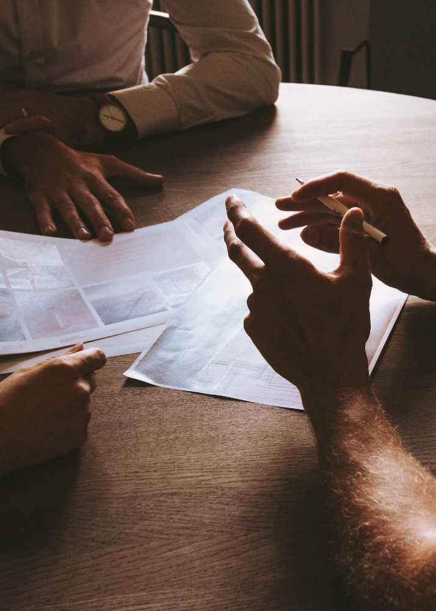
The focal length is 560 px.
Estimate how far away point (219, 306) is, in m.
0.67
